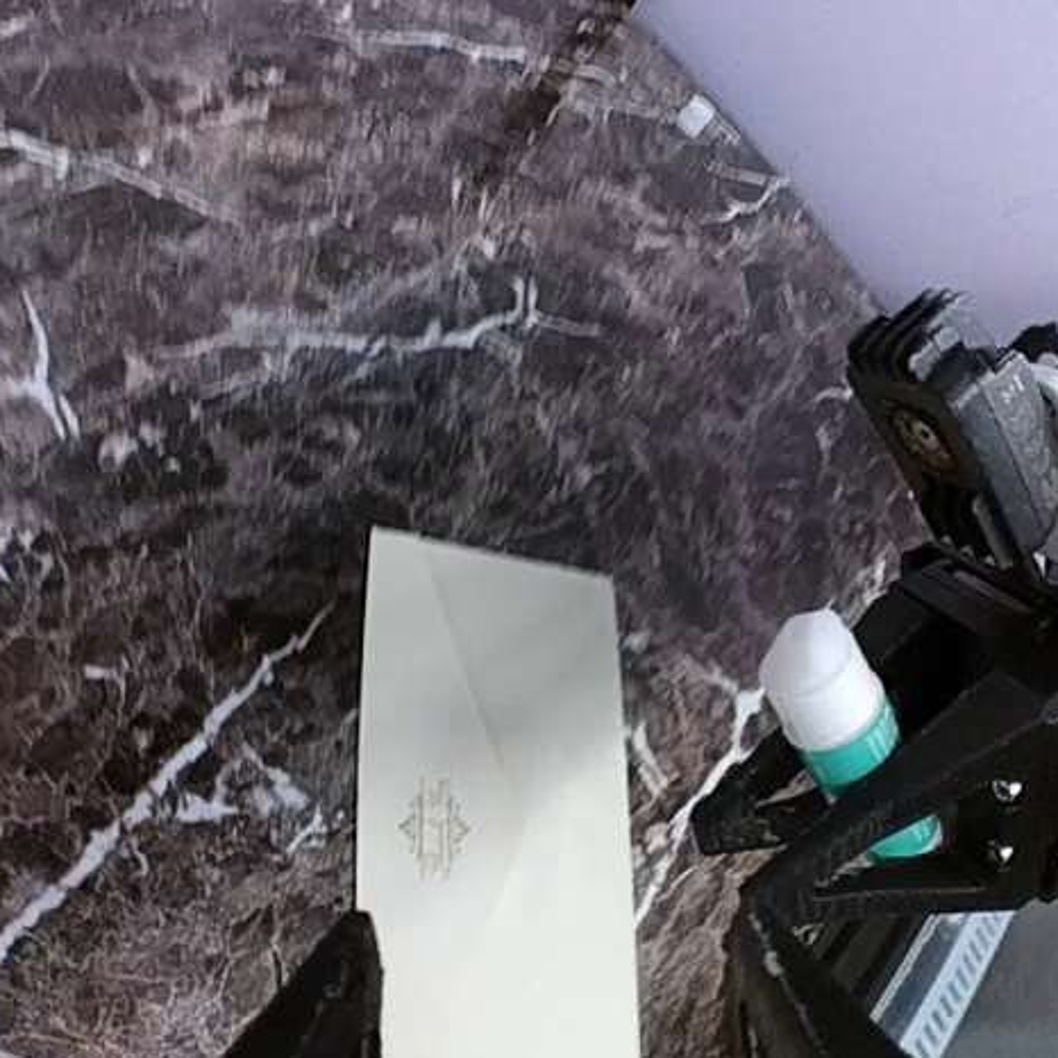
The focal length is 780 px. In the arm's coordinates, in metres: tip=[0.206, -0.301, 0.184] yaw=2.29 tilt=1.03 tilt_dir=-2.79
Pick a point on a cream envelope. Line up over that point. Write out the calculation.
Cream envelope: at (496, 884)
Spot straight below the gripper: (286, 925)
Error right in the image ≈ 0.073 m
Error up in the image ≈ 0.018 m
Image right, in the arm's axes = (cos(yaw), sin(yaw)) = (cos(2.29), sin(2.29)) = (-0.659, 0.752)
Image up, in the arm's axes = (-sin(yaw), cos(yaw)) = (-0.752, -0.659)
Move = error right × image right + error up × image up = 0.073 × (-0.659, 0.752) + 0.018 × (-0.752, -0.659) = (-0.062, 0.043) m
New position = tip + move = (0.206, -0.301) + (-0.062, 0.043) = (0.144, -0.258) m
Length of the move = √((-0.062)² + 0.043²) = 0.075 m
Lined up already (within 0.02 m)? 0.075 ≥ 0.02, so no
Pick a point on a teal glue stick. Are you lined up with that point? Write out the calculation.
Teal glue stick: at (823, 686)
Spot straight below the gripper: (286, 925)
Error right in the image ≈ 0.064 m
Error up in the image ≈ 0.045 m
Image right, in the arm's axes = (cos(yaw), sin(yaw)) = (cos(2.29), sin(2.29)) = (-0.659, 0.752)
Image up, in the arm's axes = (-sin(yaw), cos(yaw)) = (-0.752, -0.659)
Move = error right × image right + error up × image up = 0.064 × (-0.659, 0.752) + 0.045 × (-0.752, -0.659) = (-0.076, 0.018) m
New position = tip + move = (0.206, -0.301) + (-0.076, 0.018) = (0.130, -0.283) m
Length of the move = √((-0.076)² + 0.018²) = 0.078 m
Lined up (within 0.02 m)? 0.078 ≥ 0.02, so no
